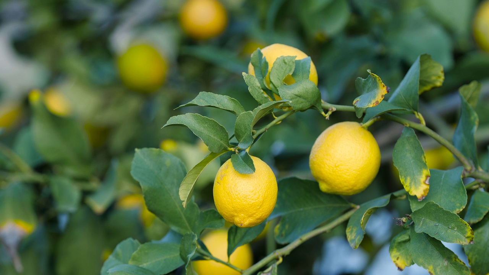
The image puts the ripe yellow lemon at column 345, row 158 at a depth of 57.6 centimetres.
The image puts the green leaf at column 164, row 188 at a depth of 62.7 centimetres.
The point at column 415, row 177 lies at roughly 55.1 centimetres from the camera.
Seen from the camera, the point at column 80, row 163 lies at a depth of 92.9 centimetres.
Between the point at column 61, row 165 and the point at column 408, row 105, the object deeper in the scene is the point at column 61, row 165.
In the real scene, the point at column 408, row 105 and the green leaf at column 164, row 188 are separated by 24.7 centimetres, point to point.
